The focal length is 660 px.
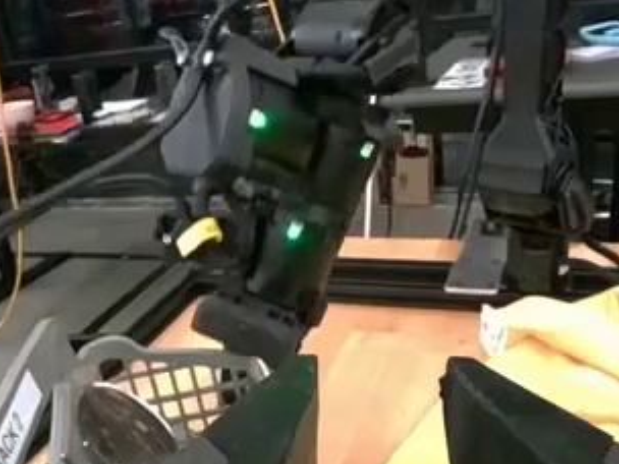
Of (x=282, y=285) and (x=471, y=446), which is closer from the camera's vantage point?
(x=471, y=446)

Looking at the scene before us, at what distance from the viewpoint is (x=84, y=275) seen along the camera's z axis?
309.1 centimetres

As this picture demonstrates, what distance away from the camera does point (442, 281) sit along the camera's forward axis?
675 millimetres

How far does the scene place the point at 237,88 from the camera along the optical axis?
0.339 meters

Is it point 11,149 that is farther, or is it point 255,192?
point 11,149

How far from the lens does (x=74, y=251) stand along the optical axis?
331.0cm

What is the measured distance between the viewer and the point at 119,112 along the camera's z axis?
89.35 inches

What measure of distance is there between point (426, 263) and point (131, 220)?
10.197ft

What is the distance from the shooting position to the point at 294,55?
0.402 meters

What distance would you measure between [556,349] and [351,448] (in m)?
0.167

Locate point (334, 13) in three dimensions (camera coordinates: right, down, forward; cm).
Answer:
(1.5, -12.8, 39.4)

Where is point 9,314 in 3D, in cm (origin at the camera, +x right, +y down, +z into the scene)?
(-129.5, 35.6, 279.6)

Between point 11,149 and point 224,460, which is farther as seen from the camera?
point 11,149

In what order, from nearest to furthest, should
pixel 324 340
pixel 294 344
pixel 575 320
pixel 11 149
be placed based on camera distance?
pixel 294 344, pixel 575 320, pixel 324 340, pixel 11 149

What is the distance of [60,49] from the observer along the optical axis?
374.8 cm

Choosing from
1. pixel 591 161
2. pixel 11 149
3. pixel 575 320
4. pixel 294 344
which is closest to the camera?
pixel 294 344

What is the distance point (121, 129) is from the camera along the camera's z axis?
212.0cm

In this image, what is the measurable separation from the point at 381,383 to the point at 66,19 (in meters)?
3.655

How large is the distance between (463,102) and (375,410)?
0.543 m

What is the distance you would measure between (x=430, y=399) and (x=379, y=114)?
0.233 metres

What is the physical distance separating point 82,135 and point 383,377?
72.21 inches

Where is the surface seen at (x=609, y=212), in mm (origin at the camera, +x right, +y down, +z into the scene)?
(417, -26, 921)

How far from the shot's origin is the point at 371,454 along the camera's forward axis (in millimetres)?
463
